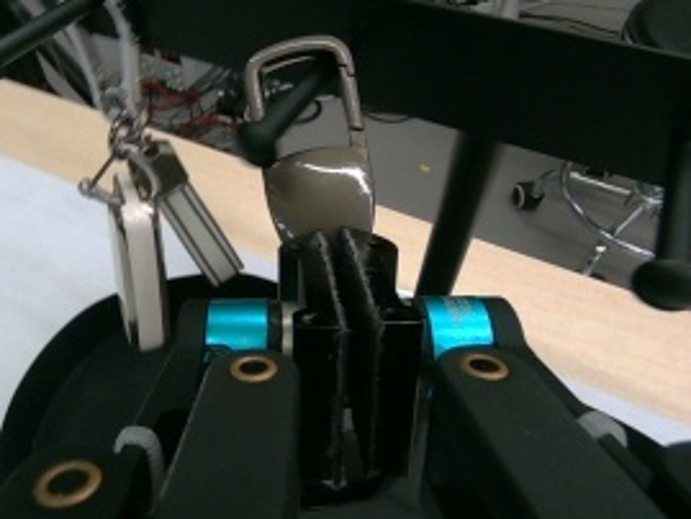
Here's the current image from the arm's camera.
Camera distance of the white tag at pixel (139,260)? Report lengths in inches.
Its depth is about 6.9 in.
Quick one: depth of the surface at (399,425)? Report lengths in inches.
3.3 in, roughly.
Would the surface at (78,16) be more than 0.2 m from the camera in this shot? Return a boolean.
False
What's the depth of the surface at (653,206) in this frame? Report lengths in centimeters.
107.6 cm or so.
